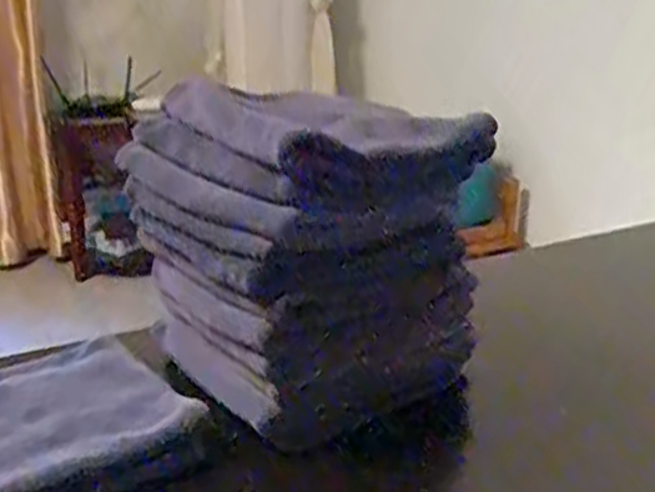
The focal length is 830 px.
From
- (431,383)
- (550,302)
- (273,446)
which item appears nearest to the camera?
(273,446)

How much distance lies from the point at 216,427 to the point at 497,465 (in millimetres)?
689

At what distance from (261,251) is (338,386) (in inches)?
4.94

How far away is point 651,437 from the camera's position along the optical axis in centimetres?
113.0

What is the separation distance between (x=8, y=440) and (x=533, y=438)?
0.789 meters

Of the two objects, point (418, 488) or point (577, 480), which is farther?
point (577, 480)

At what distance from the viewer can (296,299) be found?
0.507 metres

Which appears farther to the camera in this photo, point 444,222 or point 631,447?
point 631,447

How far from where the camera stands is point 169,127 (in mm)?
571

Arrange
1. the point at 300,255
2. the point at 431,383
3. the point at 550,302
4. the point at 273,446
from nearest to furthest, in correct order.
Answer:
the point at 300,255
the point at 273,446
the point at 431,383
the point at 550,302

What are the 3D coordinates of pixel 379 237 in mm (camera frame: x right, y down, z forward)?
(34, -5, 541)

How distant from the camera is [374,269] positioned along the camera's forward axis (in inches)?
21.47

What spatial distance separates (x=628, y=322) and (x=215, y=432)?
733mm

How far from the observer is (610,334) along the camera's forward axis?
3.588 feet

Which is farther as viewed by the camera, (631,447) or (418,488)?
(631,447)

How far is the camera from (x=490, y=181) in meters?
2.339

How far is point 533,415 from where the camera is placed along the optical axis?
44.00 inches

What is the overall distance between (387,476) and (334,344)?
0.133m

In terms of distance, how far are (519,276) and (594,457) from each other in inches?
11.51

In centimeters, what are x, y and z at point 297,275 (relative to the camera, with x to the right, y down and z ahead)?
(-1.8, 1.8, 50.0)

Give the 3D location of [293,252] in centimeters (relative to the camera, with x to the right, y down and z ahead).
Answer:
(-2.0, 0.4, 49.0)

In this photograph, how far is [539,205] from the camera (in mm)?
2564

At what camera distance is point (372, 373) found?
56.8cm
